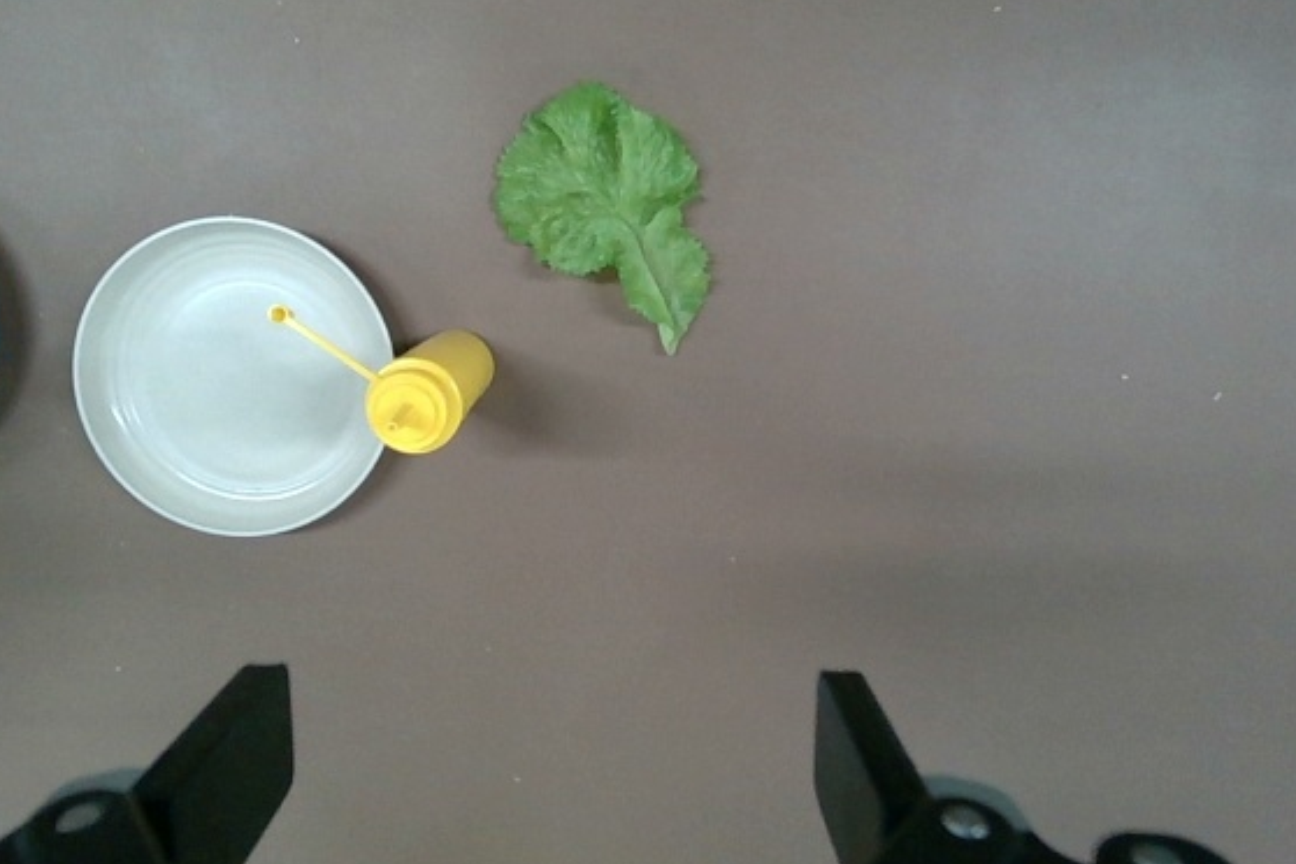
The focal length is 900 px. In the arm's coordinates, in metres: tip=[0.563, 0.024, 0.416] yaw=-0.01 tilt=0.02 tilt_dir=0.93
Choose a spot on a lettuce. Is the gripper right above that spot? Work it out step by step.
Lettuce: at (605, 198)
Where the gripper would land: (591, 390)
Offset right in the picture ≈ 0.011 m
Offset up in the picture ≈ 0.121 m
Picture right, in the arm's axes = (cos(yaw), sin(yaw)) = (cos(-0.01), sin(-0.01)) = (1.000, -0.010)
Picture up, in the arm's axes = (-sin(yaw), cos(yaw)) = (0.010, 1.000)
Move = offset right × picture right + offset up × picture up = 0.011 × (1.000, -0.010) + 0.121 × (0.010, 1.000) = (0.012, 0.121) m
Goal = tip + move = (0.563, 0.024) + (0.012, 0.121) = (0.575, 0.145) m
Length of the move = √(0.012² + 0.121²) = 0.122 m
Lined up (within 0.02 m)? 0.122 ≥ 0.02, so no
